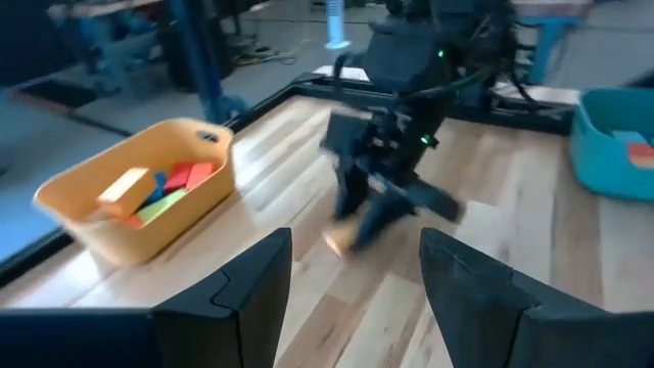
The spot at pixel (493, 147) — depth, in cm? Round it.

49

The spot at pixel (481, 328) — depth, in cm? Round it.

7

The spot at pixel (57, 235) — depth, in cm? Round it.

41

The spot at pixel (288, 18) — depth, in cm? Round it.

519

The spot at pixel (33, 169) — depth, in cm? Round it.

235

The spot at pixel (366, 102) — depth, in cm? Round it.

65

